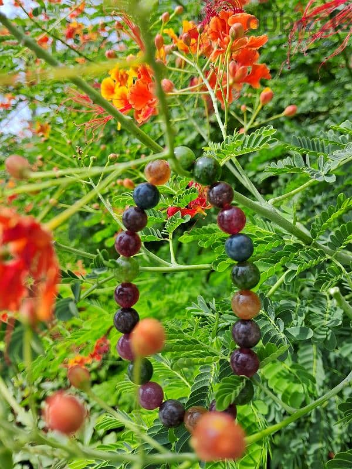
Width across the beaded bracelet at column 238, row 275, please.
[a] 4 cm [b] 7 cm
[a]
Need the beaded bracelet at column 238, row 275's length.
[a] 19 cm [b] 8 cm [c] 12 cm
[b]
How far away from the viewer does the red gemstone bead at column 231, row 220 sit?
[a] 8 cm [b] 35 cm [c] 74 cm [d] 16 cm
[d]
